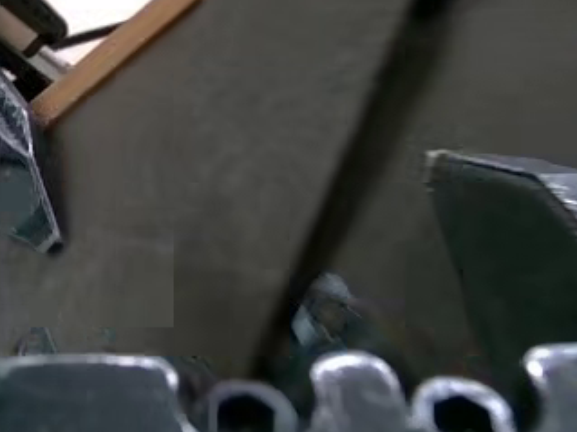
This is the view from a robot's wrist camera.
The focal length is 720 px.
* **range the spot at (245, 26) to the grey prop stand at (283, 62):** 1.3 cm.
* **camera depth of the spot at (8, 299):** 14.6 cm.
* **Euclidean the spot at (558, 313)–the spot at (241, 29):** 8.6 cm.
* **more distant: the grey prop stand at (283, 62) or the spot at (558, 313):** The grey prop stand at (283, 62).
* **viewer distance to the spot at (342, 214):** 13.1 cm.
